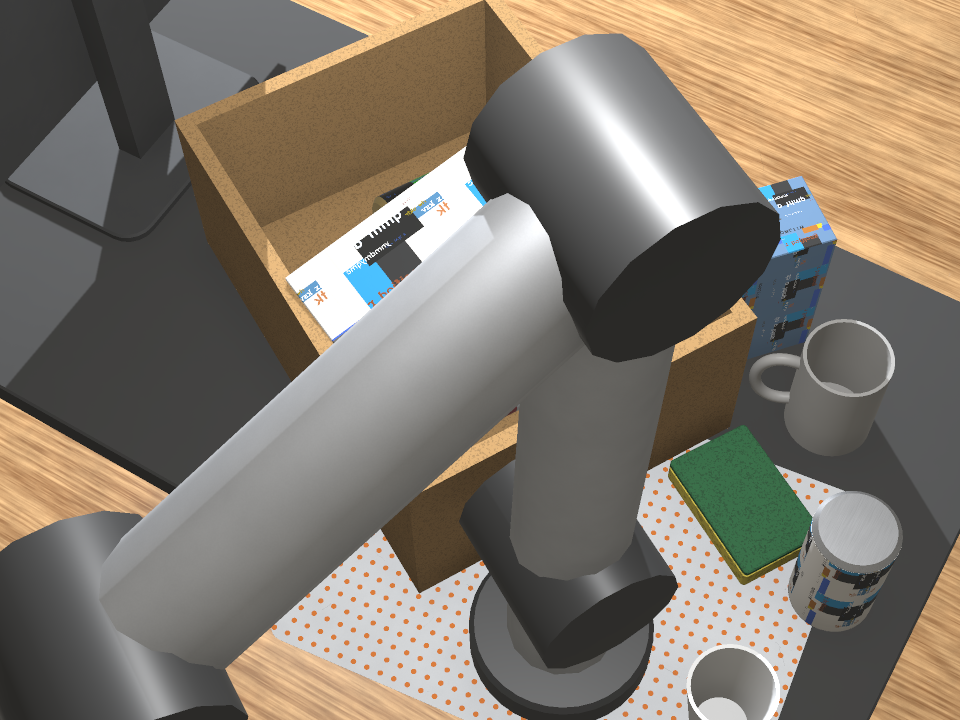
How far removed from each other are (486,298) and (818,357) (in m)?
0.65

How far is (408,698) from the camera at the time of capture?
2.22m

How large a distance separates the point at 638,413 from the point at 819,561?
0.35 m

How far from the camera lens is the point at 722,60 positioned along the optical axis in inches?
110.81

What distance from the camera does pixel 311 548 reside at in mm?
763

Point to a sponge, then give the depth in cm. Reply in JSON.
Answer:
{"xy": [742, 503], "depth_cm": 128.5}

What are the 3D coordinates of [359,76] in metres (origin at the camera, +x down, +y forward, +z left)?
(-0.243, 1.370, 0.103)

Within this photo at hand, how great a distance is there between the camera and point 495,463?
1.16 meters

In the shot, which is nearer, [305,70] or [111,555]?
[111,555]

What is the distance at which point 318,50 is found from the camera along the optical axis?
1576mm

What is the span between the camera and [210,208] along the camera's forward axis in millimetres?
1350

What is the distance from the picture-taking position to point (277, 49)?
157.7cm

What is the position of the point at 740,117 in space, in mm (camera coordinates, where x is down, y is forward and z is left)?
(-417, 2747, -448)

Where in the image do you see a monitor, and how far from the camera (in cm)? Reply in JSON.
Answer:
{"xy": [94, 145], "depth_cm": 150.4}

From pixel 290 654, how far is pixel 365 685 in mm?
117

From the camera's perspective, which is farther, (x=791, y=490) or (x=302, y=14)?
(x=302, y=14)

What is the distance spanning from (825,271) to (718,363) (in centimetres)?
13.9

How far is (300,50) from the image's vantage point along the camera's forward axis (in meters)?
1.58
